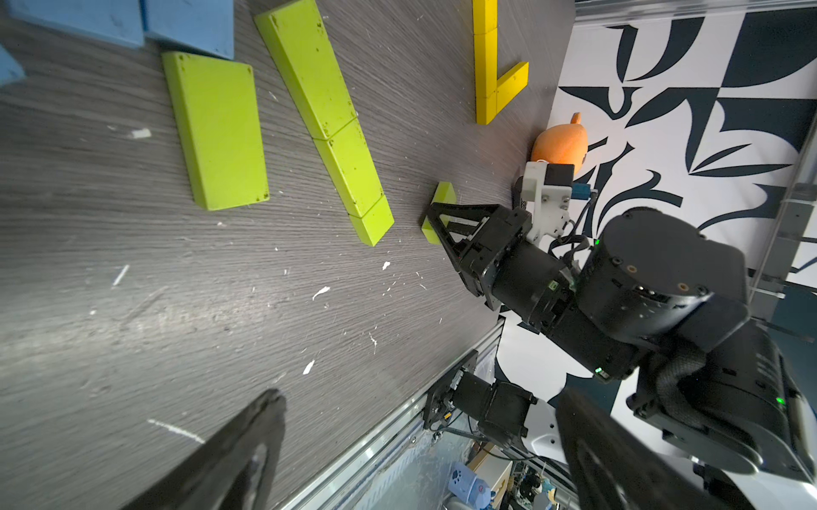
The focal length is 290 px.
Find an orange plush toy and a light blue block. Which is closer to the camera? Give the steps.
Orange plush toy: pixel (560, 145), depth ≈ 53.7 cm
Light blue block: pixel (194, 25), depth ≈ 11.2 cm
Compare the depths: 11.2 < 53.7
Closer: light blue block
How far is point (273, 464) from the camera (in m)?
0.093
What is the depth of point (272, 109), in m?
0.156
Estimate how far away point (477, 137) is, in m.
0.372
